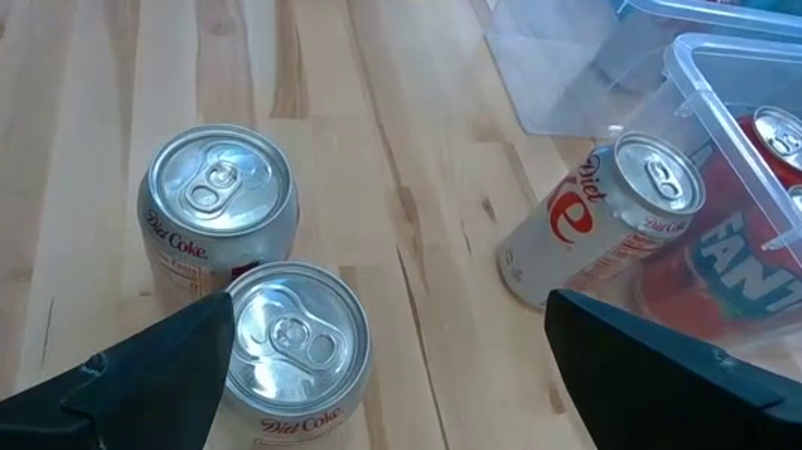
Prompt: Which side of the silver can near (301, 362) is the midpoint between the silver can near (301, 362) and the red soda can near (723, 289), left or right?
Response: right

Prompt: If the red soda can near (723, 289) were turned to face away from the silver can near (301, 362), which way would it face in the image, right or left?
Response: right

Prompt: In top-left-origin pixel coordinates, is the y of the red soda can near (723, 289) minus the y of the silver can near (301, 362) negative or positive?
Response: negative

